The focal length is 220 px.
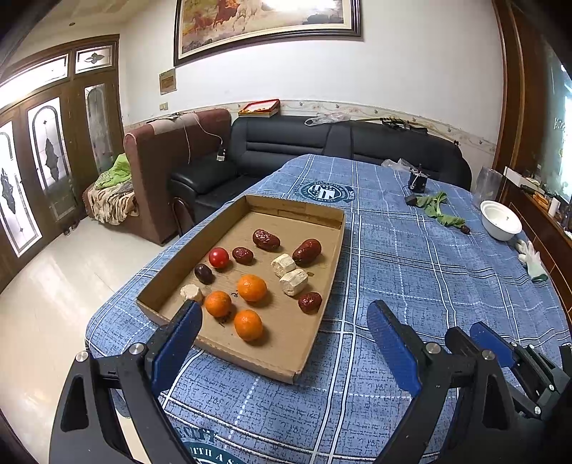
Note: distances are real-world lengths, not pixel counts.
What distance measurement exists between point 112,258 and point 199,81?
1856 mm

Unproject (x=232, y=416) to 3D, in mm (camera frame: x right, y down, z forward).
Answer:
(-43, 148, 137)

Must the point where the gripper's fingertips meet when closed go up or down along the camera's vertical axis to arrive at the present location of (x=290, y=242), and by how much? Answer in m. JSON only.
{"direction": "up", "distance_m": 0.031}

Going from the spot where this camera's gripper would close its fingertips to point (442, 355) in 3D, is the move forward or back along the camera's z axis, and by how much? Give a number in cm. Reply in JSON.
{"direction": "back", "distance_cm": 7.0}

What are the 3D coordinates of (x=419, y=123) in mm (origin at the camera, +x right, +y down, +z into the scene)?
(977, -847, 1208)

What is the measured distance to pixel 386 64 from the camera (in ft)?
3.49

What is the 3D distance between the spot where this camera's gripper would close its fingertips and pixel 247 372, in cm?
11.4

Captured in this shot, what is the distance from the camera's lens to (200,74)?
1604mm

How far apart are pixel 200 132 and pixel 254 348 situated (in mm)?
1686

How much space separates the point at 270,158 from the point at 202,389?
60.16 inches

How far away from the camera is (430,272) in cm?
30.7

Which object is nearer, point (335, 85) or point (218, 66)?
point (335, 85)

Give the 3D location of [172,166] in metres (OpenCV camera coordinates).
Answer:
(-0.804, -0.531, 1.361)

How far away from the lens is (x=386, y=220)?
0.43 m

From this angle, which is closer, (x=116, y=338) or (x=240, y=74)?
(x=116, y=338)

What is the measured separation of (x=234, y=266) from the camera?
0.31 metres

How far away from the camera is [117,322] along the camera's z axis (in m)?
0.21

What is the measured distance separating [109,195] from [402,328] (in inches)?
89.18

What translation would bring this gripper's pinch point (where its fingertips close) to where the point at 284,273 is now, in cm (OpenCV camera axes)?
(0.0, 0.9, 15.2)

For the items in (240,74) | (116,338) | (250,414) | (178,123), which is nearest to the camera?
(250,414)

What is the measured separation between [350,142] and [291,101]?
64.3 centimetres

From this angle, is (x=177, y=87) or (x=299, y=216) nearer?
(x=299, y=216)

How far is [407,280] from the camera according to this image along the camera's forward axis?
0.29 meters

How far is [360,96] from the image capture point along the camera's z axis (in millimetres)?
1300

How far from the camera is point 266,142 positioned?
152.1 cm

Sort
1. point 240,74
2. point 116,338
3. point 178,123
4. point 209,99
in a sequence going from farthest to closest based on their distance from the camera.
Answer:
point 209,99 > point 240,74 > point 178,123 > point 116,338

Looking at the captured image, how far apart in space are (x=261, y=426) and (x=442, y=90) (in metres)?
1.89
